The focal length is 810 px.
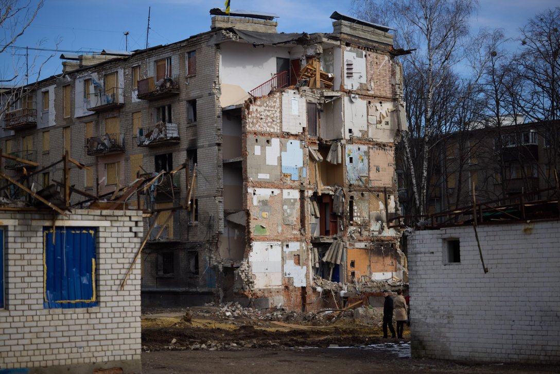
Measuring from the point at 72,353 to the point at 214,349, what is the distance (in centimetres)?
801

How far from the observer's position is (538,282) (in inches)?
727

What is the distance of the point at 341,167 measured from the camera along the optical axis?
41875 mm

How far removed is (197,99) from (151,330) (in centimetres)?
1616

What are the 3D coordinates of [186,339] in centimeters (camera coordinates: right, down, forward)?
(-292, 475, 2516)

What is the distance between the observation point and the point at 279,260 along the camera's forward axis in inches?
1527

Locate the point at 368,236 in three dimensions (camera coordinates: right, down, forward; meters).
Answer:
(4.64, 2.60, 42.31)

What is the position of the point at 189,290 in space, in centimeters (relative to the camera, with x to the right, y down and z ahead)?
(-445, 508, 3962)

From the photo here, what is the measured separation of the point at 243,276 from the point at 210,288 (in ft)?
7.78

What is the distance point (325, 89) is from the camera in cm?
4147

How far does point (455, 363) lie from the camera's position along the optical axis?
63.6ft

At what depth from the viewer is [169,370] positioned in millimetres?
18469

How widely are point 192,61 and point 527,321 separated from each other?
85.2ft

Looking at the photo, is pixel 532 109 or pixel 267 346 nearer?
pixel 267 346

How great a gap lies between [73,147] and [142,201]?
6924mm

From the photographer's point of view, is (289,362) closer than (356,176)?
Yes

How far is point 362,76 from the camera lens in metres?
42.8

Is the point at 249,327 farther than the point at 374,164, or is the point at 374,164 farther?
the point at 374,164

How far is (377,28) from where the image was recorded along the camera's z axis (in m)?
44.2

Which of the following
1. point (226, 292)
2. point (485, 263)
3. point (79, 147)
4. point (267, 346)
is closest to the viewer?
point (485, 263)

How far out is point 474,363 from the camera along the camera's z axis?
63.2ft

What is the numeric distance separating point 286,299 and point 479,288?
2005 centimetres

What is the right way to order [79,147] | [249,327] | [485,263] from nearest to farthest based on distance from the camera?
[485,263], [249,327], [79,147]
